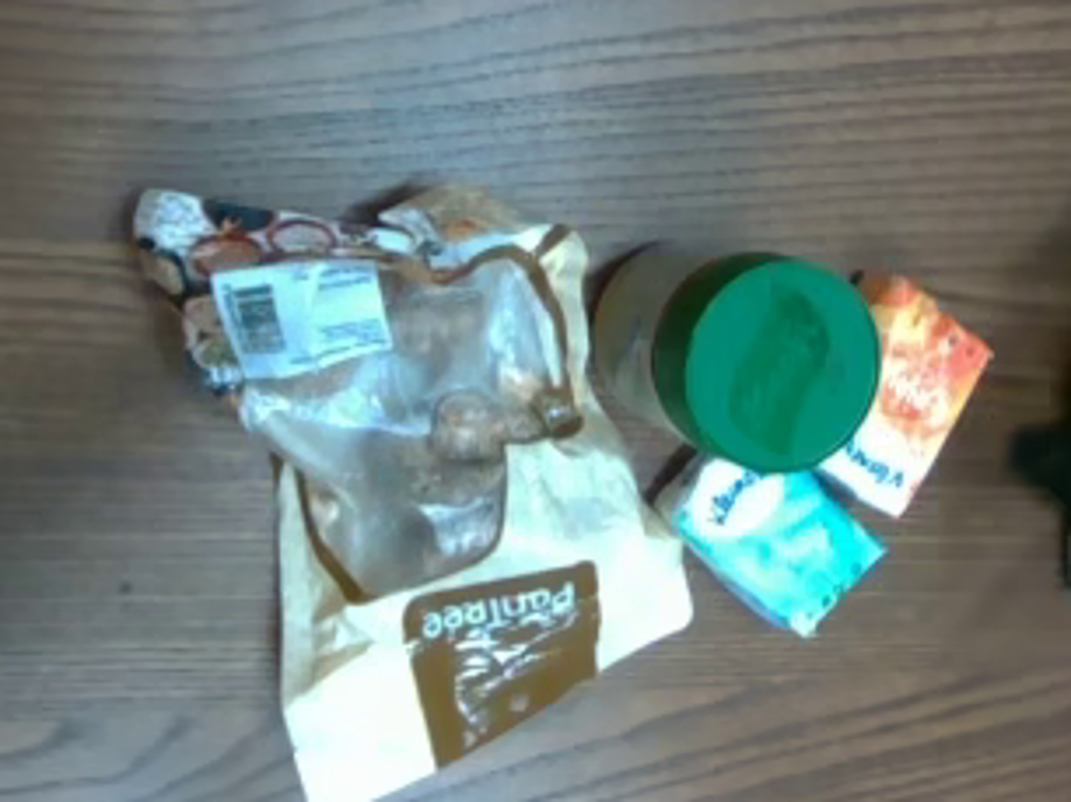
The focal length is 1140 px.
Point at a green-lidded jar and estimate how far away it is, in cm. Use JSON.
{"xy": [736, 337], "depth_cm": 33.7}
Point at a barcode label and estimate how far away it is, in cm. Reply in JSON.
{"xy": [299, 306], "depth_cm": 34.6}
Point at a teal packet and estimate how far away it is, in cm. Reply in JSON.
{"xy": [789, 551], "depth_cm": 40.9}
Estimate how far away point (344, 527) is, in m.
0.373
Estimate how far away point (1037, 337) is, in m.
0.463
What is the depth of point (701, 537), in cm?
40.4
